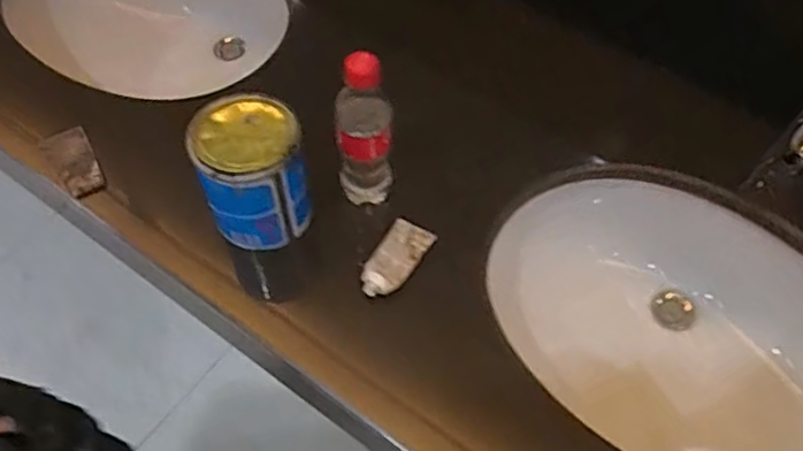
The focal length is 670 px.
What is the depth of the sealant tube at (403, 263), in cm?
70.6
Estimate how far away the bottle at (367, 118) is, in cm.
67.1
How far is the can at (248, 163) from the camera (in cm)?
68.4
